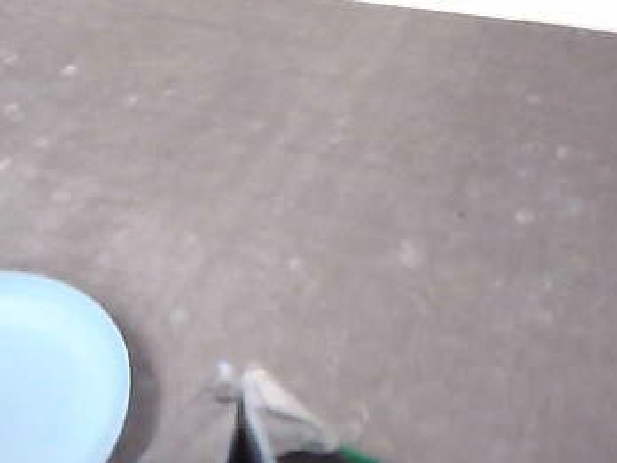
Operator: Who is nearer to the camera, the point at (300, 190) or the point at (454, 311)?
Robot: The point at (454, 311).
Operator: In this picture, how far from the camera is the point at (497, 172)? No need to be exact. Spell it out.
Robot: Five hundred ninety-five millimetres.
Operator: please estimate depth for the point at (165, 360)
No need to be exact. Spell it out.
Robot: Four hundred sixty-two millimetres.
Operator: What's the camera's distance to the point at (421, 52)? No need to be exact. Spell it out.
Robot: Seven hundred twenty-six millimetres.
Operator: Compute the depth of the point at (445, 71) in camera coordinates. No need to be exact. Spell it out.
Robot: Six hundred ninety-nine millimetres.
